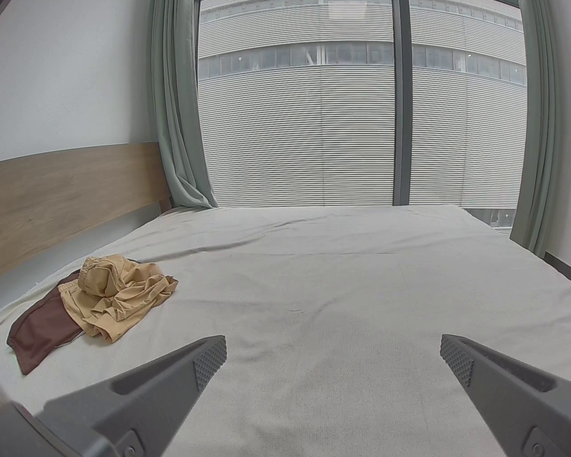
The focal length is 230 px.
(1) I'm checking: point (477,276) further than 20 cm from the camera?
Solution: Yes
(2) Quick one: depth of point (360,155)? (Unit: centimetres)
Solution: Depth: 142.1 cm.
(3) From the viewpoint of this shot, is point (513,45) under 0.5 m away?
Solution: No
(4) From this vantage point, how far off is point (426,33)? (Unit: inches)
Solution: It's roughly 39.3 in from the lens.
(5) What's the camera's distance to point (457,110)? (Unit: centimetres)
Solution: I'd estimate 110.0 cm.
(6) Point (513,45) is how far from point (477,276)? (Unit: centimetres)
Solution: Just about 175.9 cm.
